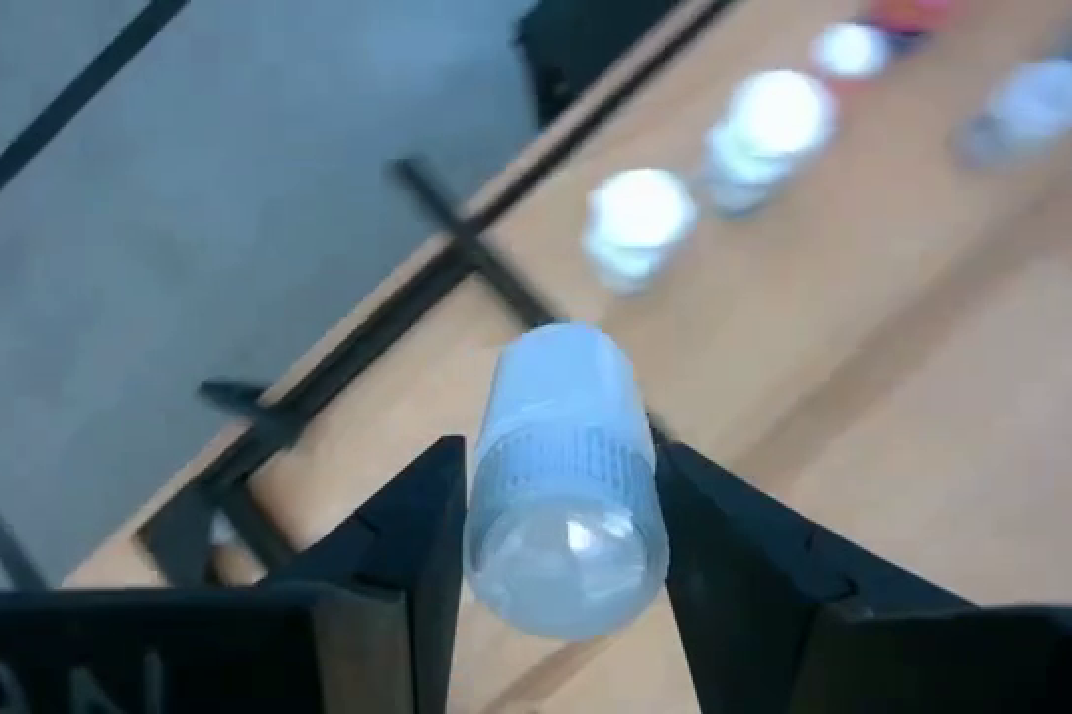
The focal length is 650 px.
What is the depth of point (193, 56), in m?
1.52
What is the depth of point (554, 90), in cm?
89.6
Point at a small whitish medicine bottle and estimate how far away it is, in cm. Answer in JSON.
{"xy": [773, 131], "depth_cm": 29.6}
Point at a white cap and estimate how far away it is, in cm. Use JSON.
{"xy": [640, 201], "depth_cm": 30.0}
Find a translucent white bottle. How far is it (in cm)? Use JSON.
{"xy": [566, 546], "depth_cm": 8.4}
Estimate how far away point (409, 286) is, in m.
0.43
